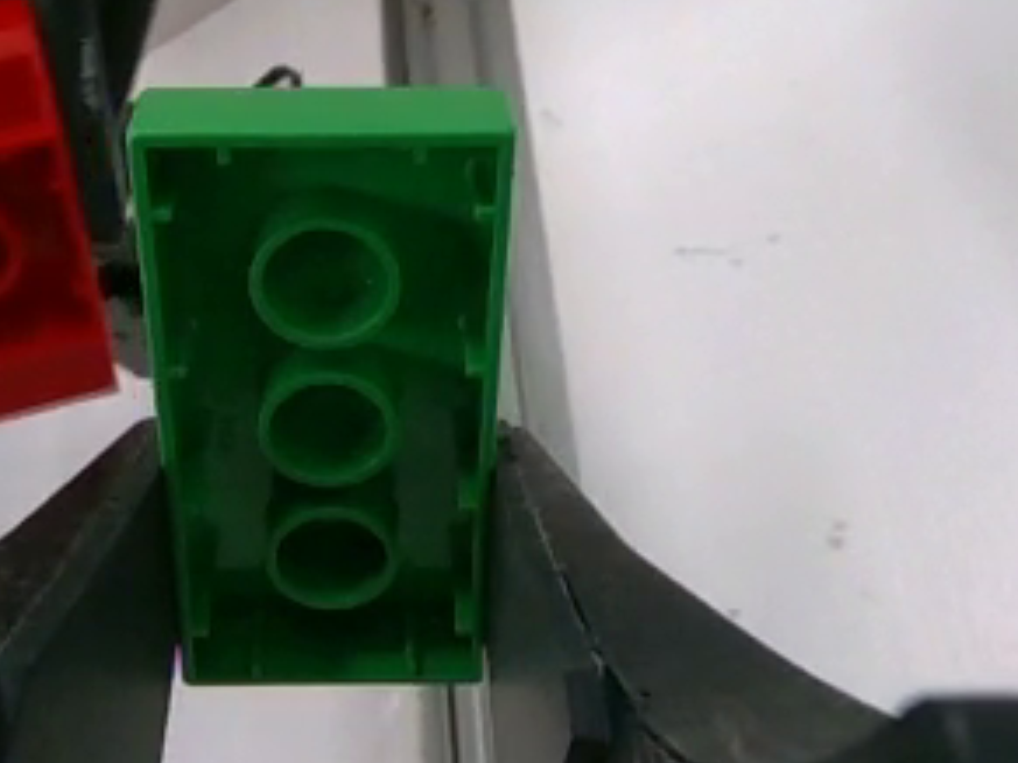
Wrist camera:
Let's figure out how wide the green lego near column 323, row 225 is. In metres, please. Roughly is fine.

That'd be about 0.03 metres.

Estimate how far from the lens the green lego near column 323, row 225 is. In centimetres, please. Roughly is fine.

I'd estimate 12 centimetres.

